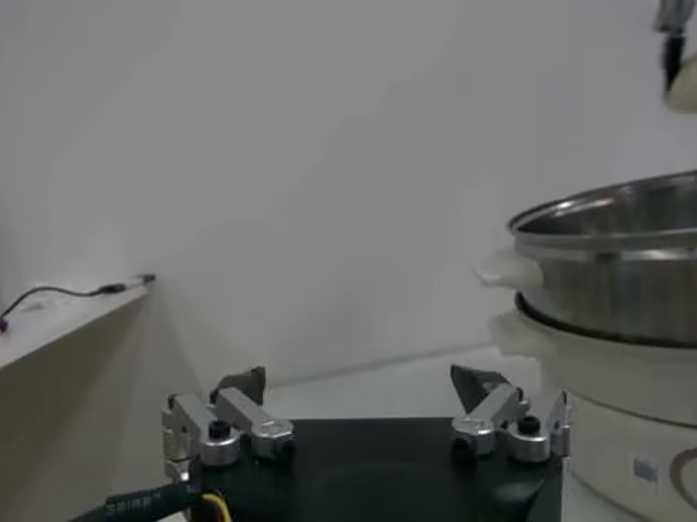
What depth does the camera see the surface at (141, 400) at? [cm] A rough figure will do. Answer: Looks like 79 cm.
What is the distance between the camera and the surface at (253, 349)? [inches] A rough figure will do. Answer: 30 in.
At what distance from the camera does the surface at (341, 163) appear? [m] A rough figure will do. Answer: Depth: 0.70 m.
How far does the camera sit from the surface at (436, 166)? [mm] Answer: I'd estimate 691 mm.
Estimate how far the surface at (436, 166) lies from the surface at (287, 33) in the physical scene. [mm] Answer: Estimated: 287 mm.
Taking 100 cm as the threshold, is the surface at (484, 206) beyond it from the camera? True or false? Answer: False
